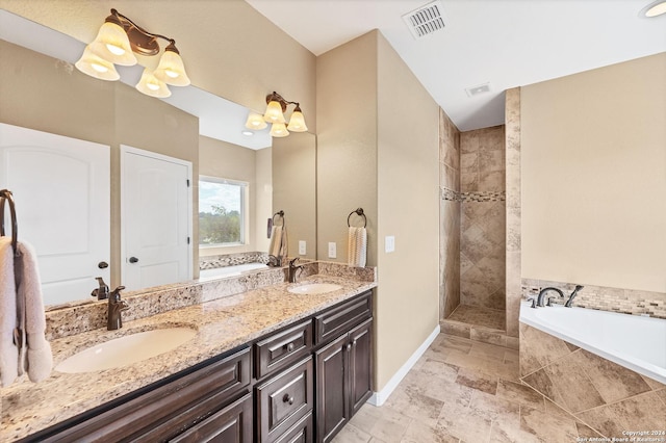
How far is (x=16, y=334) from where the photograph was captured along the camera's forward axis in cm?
68

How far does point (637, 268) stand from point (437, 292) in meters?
1.72

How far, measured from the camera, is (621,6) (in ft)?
5.95

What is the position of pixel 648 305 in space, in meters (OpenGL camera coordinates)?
(2.67, -0.71, -2.34)

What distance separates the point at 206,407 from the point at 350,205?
1518 millimetres

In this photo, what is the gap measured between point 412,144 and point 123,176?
7.36 ft

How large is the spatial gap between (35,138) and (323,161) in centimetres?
164

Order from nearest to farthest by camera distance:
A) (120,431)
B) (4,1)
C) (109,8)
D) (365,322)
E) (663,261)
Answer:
(120,431) → (4,1) → (109,8) → (365,322) → (663,261)

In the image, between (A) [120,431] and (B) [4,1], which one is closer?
(A) [120,431]

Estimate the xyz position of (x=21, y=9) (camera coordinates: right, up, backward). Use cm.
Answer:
(-115, 78, -102)

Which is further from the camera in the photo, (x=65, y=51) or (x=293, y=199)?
(x=293, y=199)

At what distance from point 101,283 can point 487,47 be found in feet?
9.83

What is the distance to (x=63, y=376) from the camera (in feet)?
2.66

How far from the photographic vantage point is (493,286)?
12.7 feet

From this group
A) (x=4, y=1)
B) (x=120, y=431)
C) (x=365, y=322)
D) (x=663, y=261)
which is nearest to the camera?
(x=120, y=431)

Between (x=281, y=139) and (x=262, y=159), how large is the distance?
0.84 feet

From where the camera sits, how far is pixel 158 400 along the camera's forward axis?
0.86 meters

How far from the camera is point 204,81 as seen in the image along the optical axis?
5.19 feet

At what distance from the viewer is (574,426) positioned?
1.81 metres

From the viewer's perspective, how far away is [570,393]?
1940 mm

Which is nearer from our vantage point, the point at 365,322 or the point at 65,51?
the point at 65,51

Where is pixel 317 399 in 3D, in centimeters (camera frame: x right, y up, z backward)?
(-8, -97, -150)

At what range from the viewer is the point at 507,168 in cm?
294
